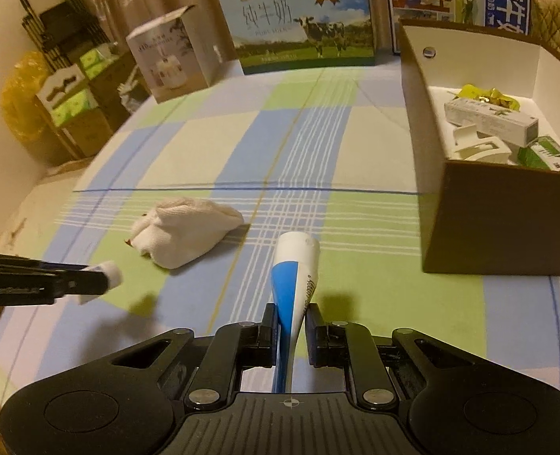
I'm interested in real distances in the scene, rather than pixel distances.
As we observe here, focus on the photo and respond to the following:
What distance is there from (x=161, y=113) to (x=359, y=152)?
0.443m

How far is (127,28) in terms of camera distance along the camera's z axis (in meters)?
1.369

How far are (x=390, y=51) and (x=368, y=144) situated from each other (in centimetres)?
34.9

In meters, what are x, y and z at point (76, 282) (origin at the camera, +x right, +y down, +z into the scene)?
(-0.156, 0.040, 0.187)

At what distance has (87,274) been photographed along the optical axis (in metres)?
0.200

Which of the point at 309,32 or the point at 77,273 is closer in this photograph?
the point at 77,273

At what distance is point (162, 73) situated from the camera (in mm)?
543

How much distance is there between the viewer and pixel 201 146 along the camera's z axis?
0.430 metres

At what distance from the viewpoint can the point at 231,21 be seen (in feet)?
1.554

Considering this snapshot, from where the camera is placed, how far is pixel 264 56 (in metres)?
0.527

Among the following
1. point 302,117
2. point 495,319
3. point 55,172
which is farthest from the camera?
point 55,172

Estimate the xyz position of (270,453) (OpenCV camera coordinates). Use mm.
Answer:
(-2, 39, 41)

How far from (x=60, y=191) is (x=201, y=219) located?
1.305 meters

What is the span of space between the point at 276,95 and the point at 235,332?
0.470m

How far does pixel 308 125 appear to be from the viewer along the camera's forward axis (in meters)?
0.396

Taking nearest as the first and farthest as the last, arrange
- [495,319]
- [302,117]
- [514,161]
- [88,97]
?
[495,319] → [514,161] → [302,117] → [88,97]

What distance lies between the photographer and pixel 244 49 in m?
0.523

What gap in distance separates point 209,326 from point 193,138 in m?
0.324

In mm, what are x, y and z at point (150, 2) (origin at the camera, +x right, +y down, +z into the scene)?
(-738, -1275, 1205)

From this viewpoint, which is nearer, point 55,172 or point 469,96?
point 469,96

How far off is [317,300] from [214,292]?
94 mm

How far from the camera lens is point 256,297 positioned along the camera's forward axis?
249mm

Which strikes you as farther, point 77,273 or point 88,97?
point 88,97
